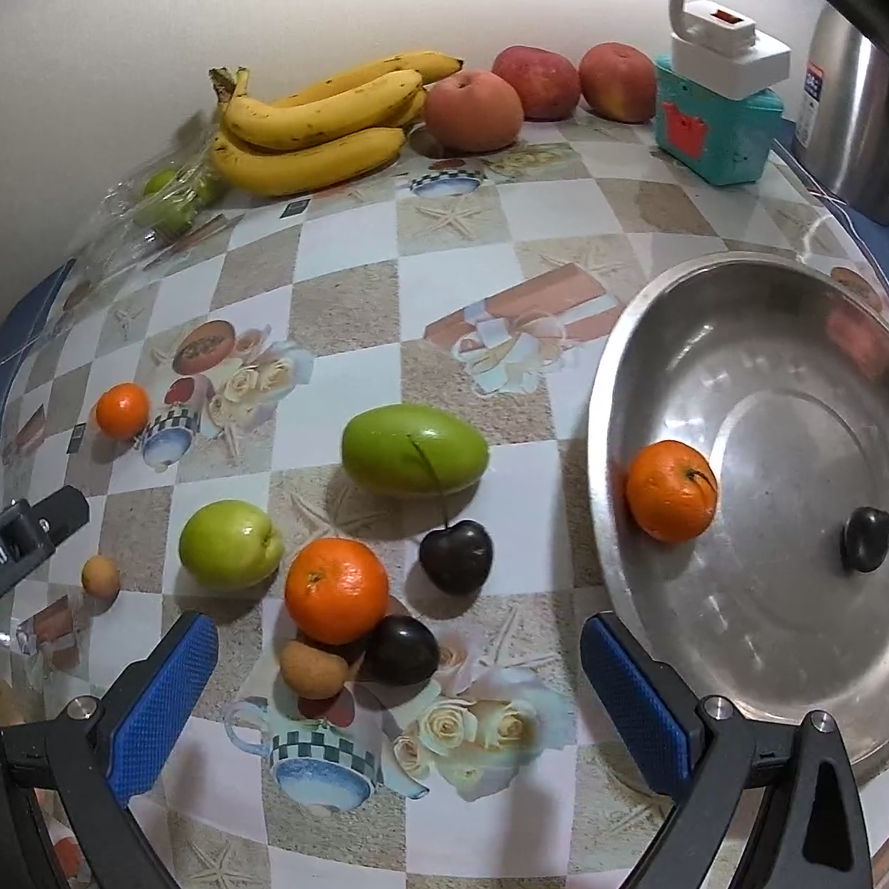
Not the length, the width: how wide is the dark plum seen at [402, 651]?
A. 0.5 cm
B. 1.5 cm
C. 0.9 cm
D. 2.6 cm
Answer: D. 2.6 cm
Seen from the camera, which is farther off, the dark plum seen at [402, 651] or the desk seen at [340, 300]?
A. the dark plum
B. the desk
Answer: B. the desk
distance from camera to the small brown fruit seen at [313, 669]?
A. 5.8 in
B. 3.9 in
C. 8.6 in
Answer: A. 5.8 in
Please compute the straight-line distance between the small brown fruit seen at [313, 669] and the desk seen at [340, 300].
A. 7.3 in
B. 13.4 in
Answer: A. 7.3 in
